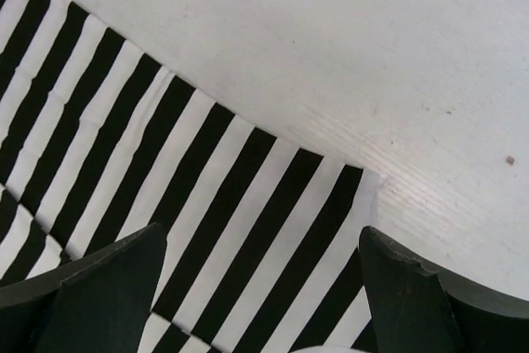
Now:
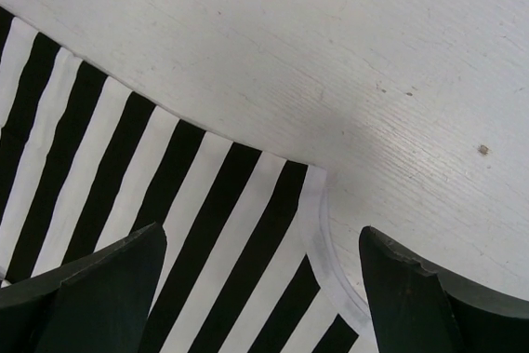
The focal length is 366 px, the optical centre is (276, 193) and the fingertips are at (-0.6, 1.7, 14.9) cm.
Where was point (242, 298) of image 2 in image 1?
[297, 284]
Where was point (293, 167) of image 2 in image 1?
[350, 170]
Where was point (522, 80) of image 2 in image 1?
out of view
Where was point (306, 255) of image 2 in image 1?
[356, 248]
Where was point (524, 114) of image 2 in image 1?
out of view
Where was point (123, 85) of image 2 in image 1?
[207, 96]
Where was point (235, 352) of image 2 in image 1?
[286, 337]
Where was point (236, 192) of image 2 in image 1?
[299, 190]
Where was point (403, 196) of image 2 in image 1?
[441, 198]
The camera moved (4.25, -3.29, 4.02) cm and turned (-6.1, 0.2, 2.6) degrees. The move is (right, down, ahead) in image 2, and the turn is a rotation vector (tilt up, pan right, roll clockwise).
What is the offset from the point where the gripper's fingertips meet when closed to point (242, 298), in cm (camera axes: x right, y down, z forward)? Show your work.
Match in image 1: (297, 284)
Lens distortion: small
With the camera's turn undone = (297, 284) rotated by (6.1, -0.2, -2.6) degrees = (298, 243)
Parallax in x = 298 - 242 = 56 px
Pixels from centre = 298 - 276 = 22 px
Depth = (focal length * move right - pixels from centre * move ahead) / parallax = (366 * 4.25 - 22 * 4.02) / 56 = (1555.5 - 88.44) / 56 = 1467.06 / 56 = 26.2 cm
Right of the camera = (x - centre x) * depth / focal length = (242 - 276) * 26.2 / 366 = -2.4 cm
Down from the camera = (y - centre y) * depth / focal length = (298 - 193) * 26.2 / 366 = 7.5 cm
From the fingertips = (right, down, depth) - fingertips = (-2.4, 7.5, 26.2) - (-0.6, 1.7, 14.9) = (-1.8, 5.8, 11.3) cm
Would the fingertips close on that exact spot? no
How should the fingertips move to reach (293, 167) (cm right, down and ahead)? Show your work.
Match in image 1: (350, 170)
Lens distortion: small
With the camera's turn undone = (350, 170) rotated by (6.1, -0.2, -2.6) degrees = (348, 127)
Parallax in x = 348 - 293 = 55 px
Pixels from centre = 348 - 276 = 72 px
Depth = (focal length * move right - pixels from centre * move ahead) / parallax = (366 * 4.25 - 72 * 4.02) / 55 = (1555.5 - 289.44) / 55 = 1266.06 / 55 = 23.0 cm
Right of the camera = (x - centre x) * depth / focal length = (293 - 276) * 23.0 / 366 = 1.1 cm
Down from the camera = (y - centre y) * depth / focal length = (167 - 193) * 23.0 / 366 = -1.6 cm
From the fingertips = (right, down, depth) - fingertips = (1.1, -1.6, 23.0) - (-0.6, 1.7, 14.9) = (1.7, -3.3, 8.1) cm
Would the fingertips close on that exact spot? no
